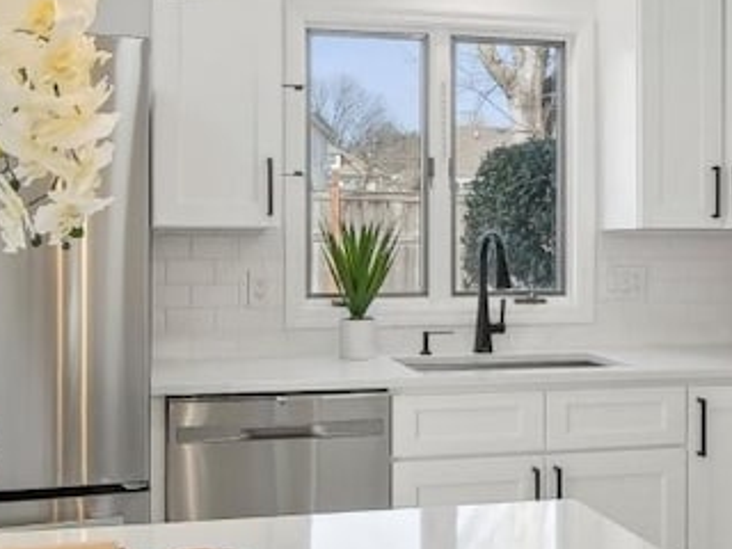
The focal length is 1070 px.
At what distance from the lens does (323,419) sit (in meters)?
2.99

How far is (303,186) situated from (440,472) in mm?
1141

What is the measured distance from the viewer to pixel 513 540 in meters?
1.37

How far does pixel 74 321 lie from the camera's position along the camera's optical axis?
8.95 feet

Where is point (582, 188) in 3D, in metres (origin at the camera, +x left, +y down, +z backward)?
(-0.78, -0.31, -3.83)

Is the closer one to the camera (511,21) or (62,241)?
(62,241)

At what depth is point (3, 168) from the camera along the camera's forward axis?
2.70m

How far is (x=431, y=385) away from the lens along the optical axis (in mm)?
3049

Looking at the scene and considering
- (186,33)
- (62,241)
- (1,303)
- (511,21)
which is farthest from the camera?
(511,21)

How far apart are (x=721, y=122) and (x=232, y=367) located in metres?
1.79

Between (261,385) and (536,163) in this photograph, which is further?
(536,163)

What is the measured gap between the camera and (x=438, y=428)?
307 cm

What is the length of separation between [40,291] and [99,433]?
1.29 ft

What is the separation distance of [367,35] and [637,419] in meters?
1.62

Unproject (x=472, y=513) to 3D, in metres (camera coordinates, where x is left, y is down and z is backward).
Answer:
(-0.15, 0.34, -1.51)

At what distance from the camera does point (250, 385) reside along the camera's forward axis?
295 cm

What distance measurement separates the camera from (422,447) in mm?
3051

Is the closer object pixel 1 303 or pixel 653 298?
pixel 1 303

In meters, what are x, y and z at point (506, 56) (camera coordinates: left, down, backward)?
(-0.52, -0.80, -3.89)

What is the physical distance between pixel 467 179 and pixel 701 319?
1.01 meters

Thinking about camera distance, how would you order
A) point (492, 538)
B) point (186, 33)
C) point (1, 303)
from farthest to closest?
point (186, 33) → point (1, 303) → point (492, 538)

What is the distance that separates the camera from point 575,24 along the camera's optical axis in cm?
382

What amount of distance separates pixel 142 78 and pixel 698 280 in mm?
2193
